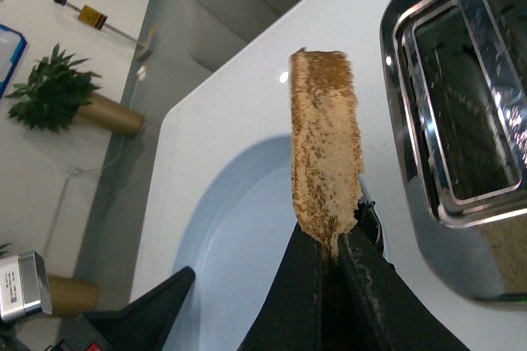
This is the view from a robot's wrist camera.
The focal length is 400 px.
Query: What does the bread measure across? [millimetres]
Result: 16 millimeters
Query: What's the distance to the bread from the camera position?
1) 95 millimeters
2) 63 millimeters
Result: 1)
